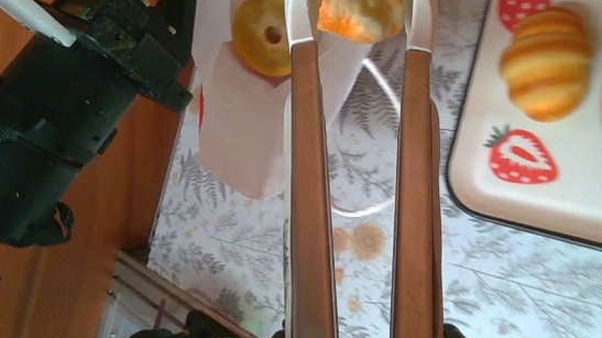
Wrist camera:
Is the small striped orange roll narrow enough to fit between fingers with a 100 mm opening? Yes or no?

Yes.

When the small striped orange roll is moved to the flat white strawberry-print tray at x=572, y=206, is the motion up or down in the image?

down

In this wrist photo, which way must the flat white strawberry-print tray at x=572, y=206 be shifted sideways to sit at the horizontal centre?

left

